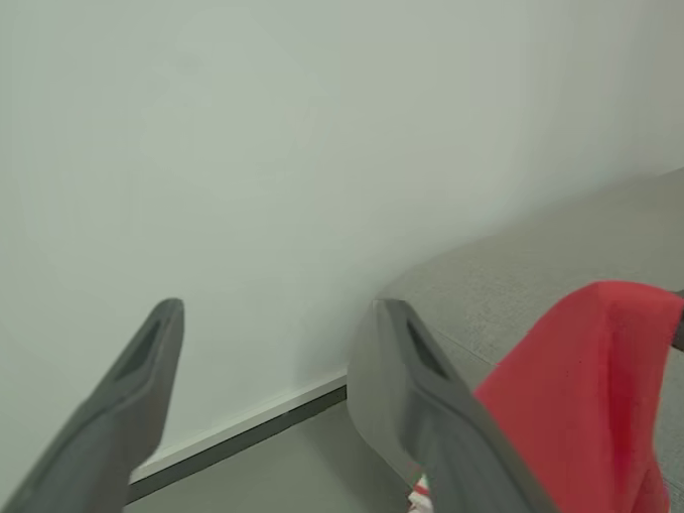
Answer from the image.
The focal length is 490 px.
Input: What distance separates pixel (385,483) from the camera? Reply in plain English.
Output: As far as I can tell, pixel (385,483) is 29.3 inches from the camera.
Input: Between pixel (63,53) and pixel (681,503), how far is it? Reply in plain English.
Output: The vector from pixel (681,503) to pixel (63,53) has a length of 26.3 inches.
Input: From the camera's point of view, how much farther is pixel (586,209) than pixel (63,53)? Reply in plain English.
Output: The distance from the camera to pixel (586,209) exceeds that to pixel (63,53) by 16.8 inches.
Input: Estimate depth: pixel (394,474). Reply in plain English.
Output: Pixel (394,474) appears at a camera distance of 29.8 inches.
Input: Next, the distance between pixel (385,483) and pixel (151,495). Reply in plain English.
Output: The Euclidean distance from pixel (385,483) to pixel (151,495) measures 14.2 inches.
